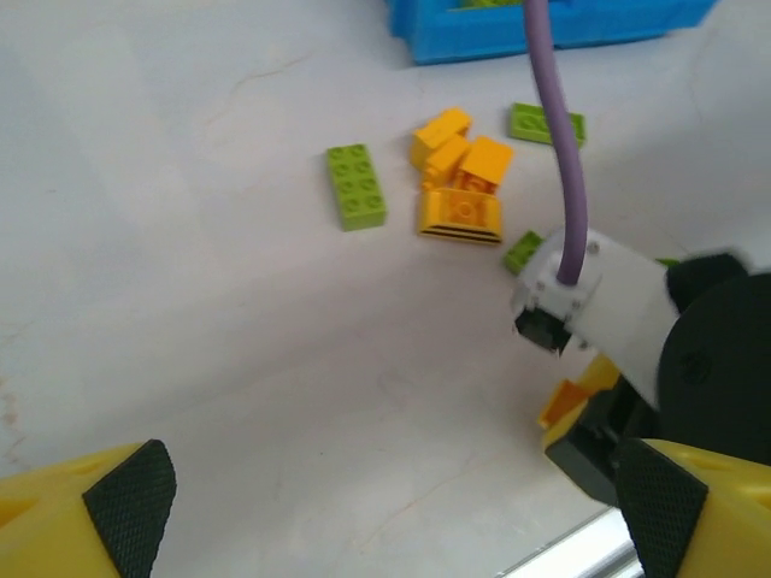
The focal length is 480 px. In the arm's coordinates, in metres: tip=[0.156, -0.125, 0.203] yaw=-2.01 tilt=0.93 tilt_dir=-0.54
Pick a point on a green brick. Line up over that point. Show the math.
Green brick: pixel (363, 210)
Going straight down, the gripper lands at: (350, 508)
Error right in the picture ≈ 0.004 m
Error up in the picture ≈ 0.190 m
Picture right, in the arm's axes = (cos(yaw), sin(yaw)) = (cos(-2.01), sin(-2.01)) = (-0.425, -0.905)
Picture up, in the arm's axes = (-sin(yaw), cos(yaw)) = (0.905, -0.425)
Move = error right * picture right + error up * picture up = 0.004 * (-0.425, -0.905) + 0.190 * (0.905, -0.425) = (0.170, -0.084) m
Goal = tip + move = (0.156, -0.125) + (0.170, -0.084) = (0.326, -0.209) m
Distance to move = sqrt(0.170^2 + (-0.084)^2) = 0.190 m
Lined up before the move (within 0.02 m)? 0.190 >= 0.02, so no
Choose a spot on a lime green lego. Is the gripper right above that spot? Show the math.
Lime green lego: pixel (528, 121)
Going straight down, the gripper lands at: (350, 508)
Error right in the picture ≈ 0.145 m
Error up in the picture ≈ 0.300 m
Picture right, in the arm's axes = (cos(yaw), sin(yaw)) = (cos(-2.01), sin(-2.01)) = (-0.425, -0.905)
Picture up, in the arm's axes = (-sin(yaw), cos(yaw)) = (0.905, -0.425)
Move = error right * picture right + error up * picture up = 0.145 * (-0.425, -0.905) + 0.300 * (0.905, -0.425) = (0.210, -0.259) m
Goal = tip + move = (0.156, -0.125) + (0.210, -0.259) = (0.366, -0.384) m
Distance to move = sqrt(0.210^2 + (-0.259)^2) = 0.333 m
Lined up (within 0.02 m)? 0.333 >= 0.02, so no
